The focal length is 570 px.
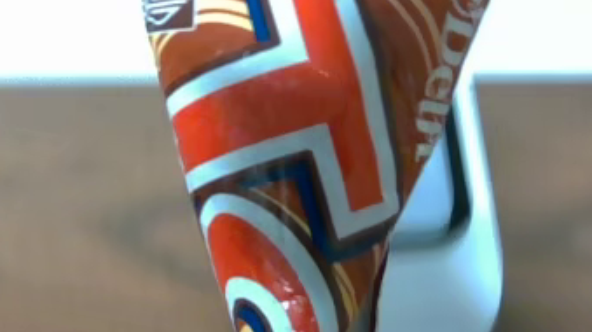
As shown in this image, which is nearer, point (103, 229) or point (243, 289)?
point (243, 289)

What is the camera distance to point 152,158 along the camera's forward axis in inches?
11.88

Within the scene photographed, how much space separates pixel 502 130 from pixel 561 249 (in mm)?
72

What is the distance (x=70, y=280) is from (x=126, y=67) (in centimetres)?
12.8

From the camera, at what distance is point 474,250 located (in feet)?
0.631

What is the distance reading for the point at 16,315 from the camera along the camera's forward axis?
0.253 m

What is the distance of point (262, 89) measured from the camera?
0.064 metres

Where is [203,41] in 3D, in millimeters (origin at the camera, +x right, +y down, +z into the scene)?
(-11, -14, 65)

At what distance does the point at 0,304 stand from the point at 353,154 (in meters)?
0.246

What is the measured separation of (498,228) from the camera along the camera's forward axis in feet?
0.893

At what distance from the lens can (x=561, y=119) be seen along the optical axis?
310mm

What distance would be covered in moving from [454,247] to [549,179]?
0.403 ft

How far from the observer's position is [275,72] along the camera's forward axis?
6.4 cm

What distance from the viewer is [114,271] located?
26.3 cm

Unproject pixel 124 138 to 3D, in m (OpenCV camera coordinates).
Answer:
(-0.094, -0.015, 0.310)

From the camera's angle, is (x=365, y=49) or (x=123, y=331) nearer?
(x=365, y=49)

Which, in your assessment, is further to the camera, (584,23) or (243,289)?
(584,23)

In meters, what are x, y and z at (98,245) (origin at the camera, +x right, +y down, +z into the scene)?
(-0.096, 0.038, 0.272)

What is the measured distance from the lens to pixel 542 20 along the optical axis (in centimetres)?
29.3

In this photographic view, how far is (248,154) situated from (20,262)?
0.805 ft

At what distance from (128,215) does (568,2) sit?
24.3 centimetres

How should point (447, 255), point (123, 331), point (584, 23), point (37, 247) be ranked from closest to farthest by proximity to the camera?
point (447, 255)
point (123, 331)
point (37, 247)
point (584, 23)

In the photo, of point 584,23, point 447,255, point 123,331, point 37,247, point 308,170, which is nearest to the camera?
point 308,170
